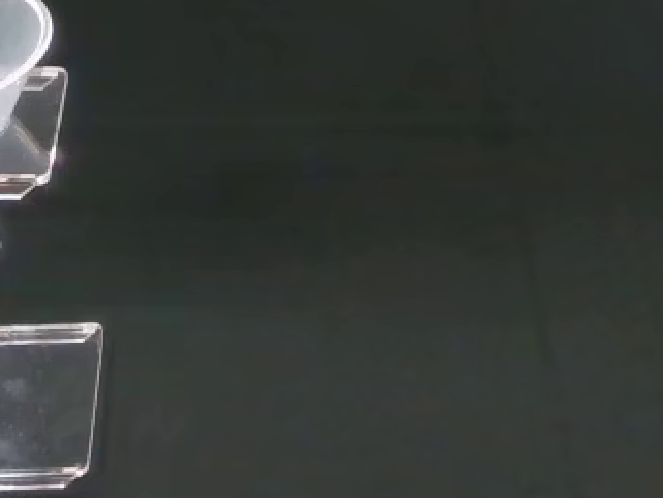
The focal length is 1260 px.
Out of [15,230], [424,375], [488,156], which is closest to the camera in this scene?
[424,375]

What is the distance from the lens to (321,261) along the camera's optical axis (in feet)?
2.323

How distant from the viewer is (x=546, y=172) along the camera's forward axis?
30.33 inches

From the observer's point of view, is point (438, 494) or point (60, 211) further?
point (60, 211)

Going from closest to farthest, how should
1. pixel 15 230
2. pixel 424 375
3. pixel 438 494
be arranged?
1. pixel 438 494
2. pixel 424 375
3. pixel 15 230

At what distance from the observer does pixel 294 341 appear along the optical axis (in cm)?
66.4

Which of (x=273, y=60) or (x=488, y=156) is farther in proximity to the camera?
(x=273, y=60)

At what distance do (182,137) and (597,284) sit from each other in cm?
27.0

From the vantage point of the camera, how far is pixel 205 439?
61.7 cm

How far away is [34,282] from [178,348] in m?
0.095

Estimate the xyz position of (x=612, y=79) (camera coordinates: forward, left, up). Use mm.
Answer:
(844, -188, 114)

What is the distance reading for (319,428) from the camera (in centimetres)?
62.3

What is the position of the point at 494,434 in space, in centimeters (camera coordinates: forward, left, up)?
(62.3, -7.9, -9.0)

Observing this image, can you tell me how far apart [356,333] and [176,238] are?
0.124m

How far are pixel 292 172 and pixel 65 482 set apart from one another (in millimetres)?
249

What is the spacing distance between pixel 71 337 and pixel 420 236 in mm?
205

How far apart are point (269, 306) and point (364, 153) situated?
14.3 cm

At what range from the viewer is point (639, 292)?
2.289 feet

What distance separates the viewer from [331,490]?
59.8cm

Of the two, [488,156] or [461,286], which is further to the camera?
[488,156]

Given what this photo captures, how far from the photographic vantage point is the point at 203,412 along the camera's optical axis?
0.629 m

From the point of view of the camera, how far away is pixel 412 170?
2.522 ft

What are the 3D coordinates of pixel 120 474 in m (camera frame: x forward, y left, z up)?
(0.601, 0.099, -0.106)
